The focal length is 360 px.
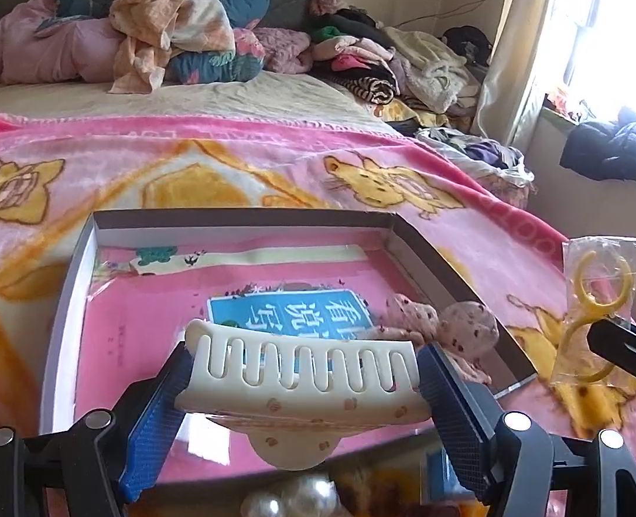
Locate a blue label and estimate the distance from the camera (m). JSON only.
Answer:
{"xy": [289, 310], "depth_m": 0.270}

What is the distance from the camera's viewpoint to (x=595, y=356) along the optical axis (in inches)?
5.84

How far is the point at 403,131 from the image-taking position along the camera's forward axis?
1.581 metres

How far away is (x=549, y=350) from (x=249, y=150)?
482 millimetres

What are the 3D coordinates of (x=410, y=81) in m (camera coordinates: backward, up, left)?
(-1.551, 0.846, -0.452)

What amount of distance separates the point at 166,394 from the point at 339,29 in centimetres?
183.8

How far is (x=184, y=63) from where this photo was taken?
3.063ft

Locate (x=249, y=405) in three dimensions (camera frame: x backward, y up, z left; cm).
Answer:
(-8.7, -3.8, 1.7)

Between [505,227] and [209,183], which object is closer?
[209,183]

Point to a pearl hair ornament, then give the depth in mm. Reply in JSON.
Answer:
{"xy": [295, 515], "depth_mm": 129}

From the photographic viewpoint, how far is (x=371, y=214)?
1.211 feet

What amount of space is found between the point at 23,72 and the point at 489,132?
6.830ft

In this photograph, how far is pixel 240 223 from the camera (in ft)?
1.054

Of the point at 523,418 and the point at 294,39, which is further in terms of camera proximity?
the point at 294,39

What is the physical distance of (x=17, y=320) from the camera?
0.192 meters

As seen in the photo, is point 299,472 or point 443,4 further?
point 443,4

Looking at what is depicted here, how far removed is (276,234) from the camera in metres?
0.338

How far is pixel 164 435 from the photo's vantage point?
0.080m

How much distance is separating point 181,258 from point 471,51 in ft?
6.992

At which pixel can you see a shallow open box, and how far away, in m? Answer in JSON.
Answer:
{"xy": [72, 295], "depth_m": 0.198}
